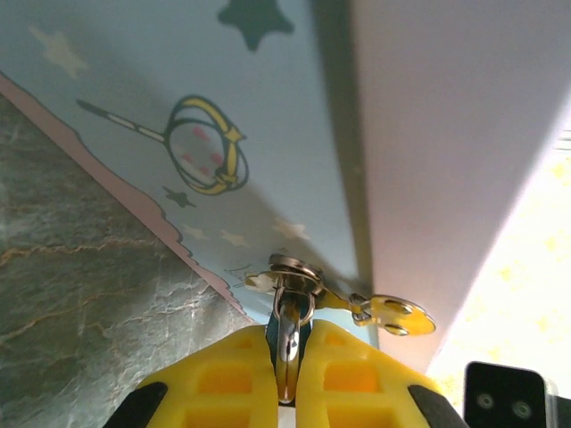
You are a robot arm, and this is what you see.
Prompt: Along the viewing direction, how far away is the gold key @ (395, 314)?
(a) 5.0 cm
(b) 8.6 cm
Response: (b) 8.6 cm

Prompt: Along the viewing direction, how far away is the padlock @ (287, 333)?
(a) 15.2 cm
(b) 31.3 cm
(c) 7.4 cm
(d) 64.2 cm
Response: (c) 7.4 cm

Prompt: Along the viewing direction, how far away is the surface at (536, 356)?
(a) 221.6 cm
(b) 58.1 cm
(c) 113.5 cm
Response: (b) 58.1 cm

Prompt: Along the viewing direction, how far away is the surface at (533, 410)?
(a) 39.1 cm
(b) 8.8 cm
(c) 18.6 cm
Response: (c) 18.6 cm

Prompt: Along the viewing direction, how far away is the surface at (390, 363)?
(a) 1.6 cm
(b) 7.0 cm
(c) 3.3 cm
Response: (b) 7.0 cm

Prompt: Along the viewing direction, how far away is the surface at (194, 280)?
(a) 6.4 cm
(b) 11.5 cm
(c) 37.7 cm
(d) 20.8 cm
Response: (b) 11.5 cm

